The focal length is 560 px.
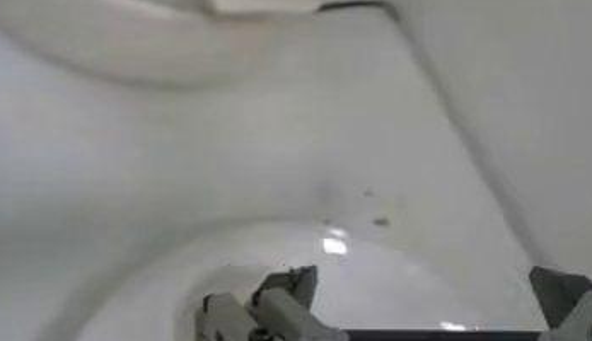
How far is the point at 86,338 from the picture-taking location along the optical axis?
325 mm

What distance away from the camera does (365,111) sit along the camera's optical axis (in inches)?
20.43

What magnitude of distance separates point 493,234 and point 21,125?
38.0 centimetres

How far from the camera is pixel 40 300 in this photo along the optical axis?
34.8cm

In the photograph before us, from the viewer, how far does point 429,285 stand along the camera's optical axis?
43.2 centimetres

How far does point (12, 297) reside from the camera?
1.128 feet

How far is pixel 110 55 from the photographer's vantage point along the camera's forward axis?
0.430m

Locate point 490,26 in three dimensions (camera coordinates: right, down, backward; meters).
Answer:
(0.208, -0.155, -0.567)

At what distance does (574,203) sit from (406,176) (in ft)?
0.536

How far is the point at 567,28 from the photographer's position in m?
0.479

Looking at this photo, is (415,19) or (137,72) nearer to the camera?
(137,72)

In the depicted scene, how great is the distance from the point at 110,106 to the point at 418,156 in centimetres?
26.1

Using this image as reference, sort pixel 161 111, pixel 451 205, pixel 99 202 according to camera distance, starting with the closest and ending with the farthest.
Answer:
pixel 99 202 → pixel 161 111 → pixel 451 205

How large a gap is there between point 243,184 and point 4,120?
6.19 inches

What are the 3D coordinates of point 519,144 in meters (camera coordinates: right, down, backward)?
(0.229, -0.027, -0.544)

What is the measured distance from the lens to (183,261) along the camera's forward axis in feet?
1.204

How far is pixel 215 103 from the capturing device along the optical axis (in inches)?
18.23

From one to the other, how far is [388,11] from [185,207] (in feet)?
1.115

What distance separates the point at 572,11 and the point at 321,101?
24.7 centimetres

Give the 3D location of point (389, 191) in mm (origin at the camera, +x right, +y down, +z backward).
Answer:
(82, 18, -478)

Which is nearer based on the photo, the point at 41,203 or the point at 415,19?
the point at 41,203

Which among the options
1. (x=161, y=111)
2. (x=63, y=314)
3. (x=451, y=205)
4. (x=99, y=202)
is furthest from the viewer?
(x=451, y=205)

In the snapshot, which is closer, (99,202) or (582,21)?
(99,202)
